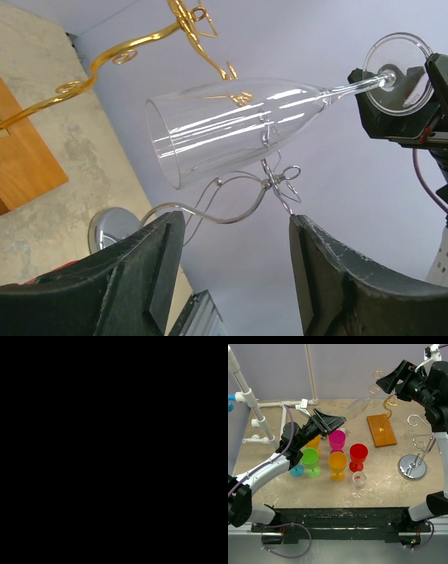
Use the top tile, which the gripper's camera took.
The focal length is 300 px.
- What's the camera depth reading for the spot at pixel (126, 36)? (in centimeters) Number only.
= 77.5
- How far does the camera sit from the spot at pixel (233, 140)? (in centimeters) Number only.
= 16.9
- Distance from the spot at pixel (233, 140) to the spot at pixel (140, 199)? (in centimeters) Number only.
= 60.3
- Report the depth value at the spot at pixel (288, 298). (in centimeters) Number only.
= 76.7
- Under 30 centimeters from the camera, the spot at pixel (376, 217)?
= no
